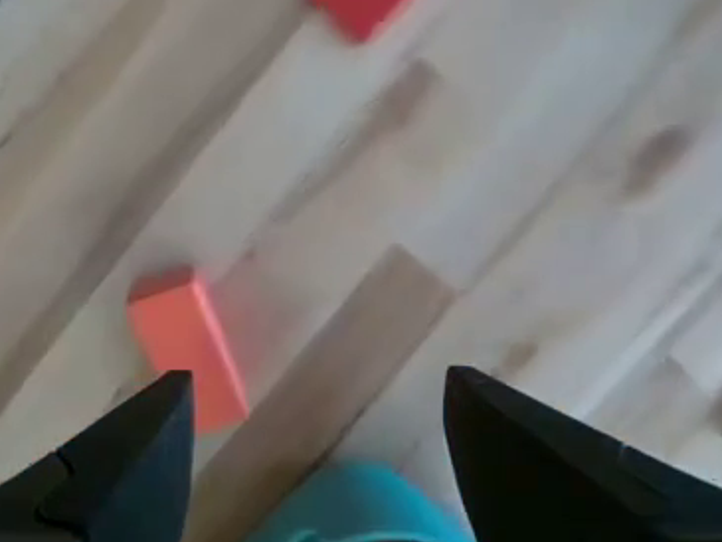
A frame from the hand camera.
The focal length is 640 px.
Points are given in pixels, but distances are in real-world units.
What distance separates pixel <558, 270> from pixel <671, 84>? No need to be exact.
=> About 0.09 metres.
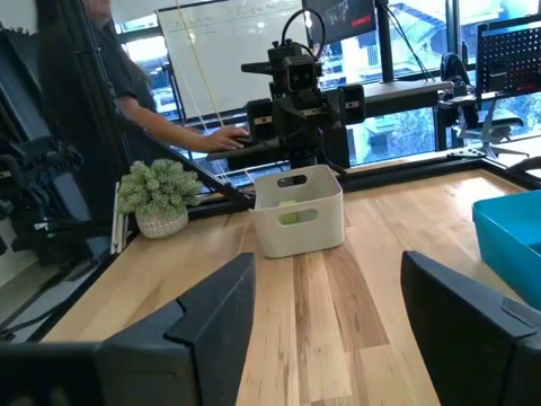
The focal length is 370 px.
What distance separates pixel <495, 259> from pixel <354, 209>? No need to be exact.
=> About 0.30 metres.
